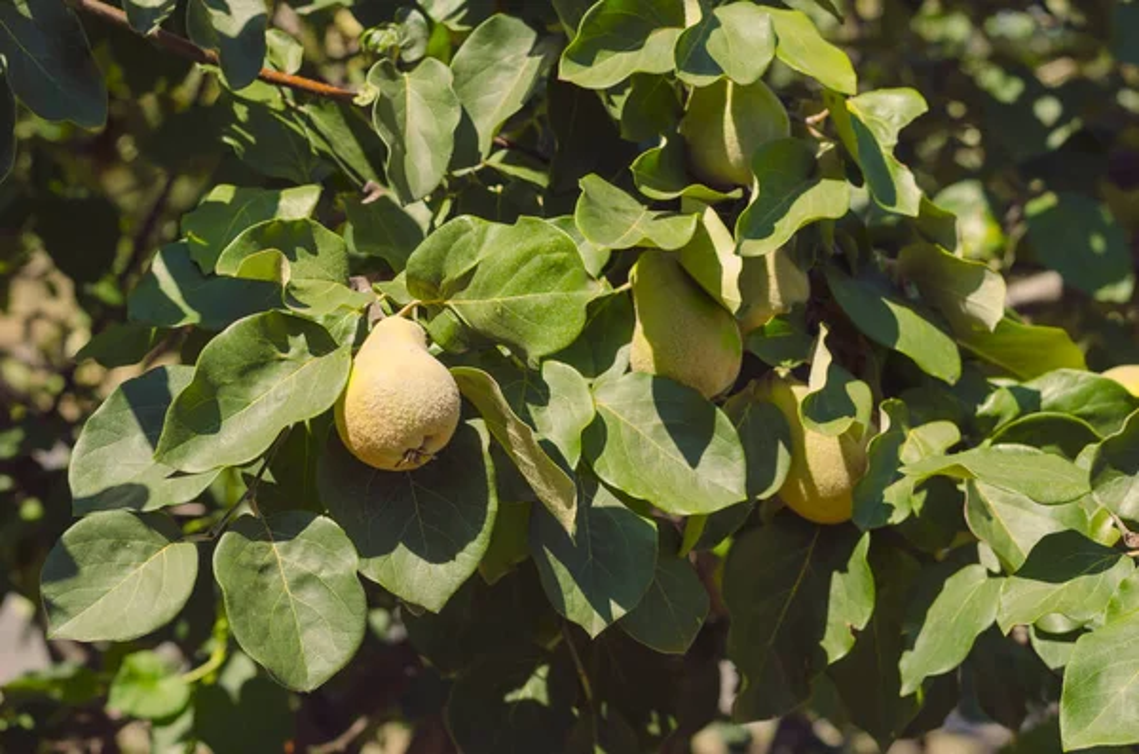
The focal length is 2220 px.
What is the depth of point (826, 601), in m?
1.29
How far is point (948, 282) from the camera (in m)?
1.32
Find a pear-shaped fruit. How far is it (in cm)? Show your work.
Pixel: (397, 399)
Edges: (393, 470), (401, 318)
Span in the image = √((401 - 393)² + (470 - 318)²) = 152 px
True span ≈ 7.4 cm
Distance = focal length × true span / span in the image = 2220 × 7.4 / 152 = 108.1 cm
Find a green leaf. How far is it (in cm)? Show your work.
Pixel: (792, 608)
Edges: (756, 718), (819, 527)
Span in the image = √((819 - 756)² + (718 - 527)²) = 201 px
True span ≈ 11.8 cm
Distance = focal length × true span / span in the image = 2220 × 11.8 / 201 = 130.3 cm
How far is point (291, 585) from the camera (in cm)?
110.2
